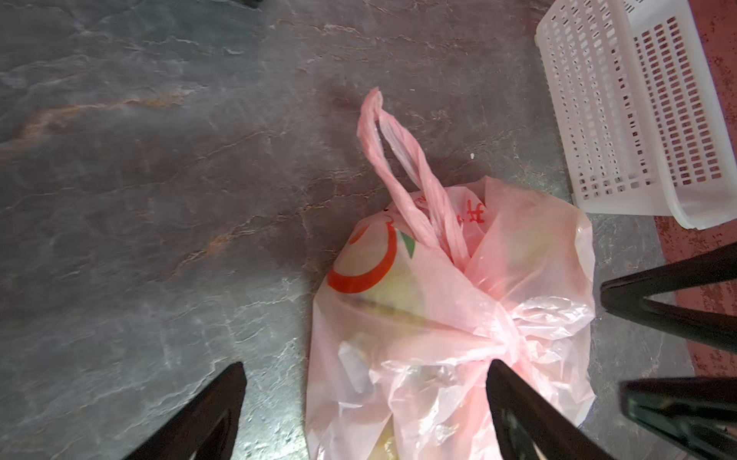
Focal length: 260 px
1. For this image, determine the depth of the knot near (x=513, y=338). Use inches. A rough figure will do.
5 in.
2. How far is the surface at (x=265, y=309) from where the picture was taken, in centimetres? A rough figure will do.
19 cm.
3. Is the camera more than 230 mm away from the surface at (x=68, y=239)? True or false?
False.
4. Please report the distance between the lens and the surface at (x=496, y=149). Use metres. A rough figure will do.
0.32 m.
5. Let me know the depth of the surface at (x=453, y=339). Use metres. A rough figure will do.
0.13 m.
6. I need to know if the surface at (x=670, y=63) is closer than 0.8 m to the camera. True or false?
True.
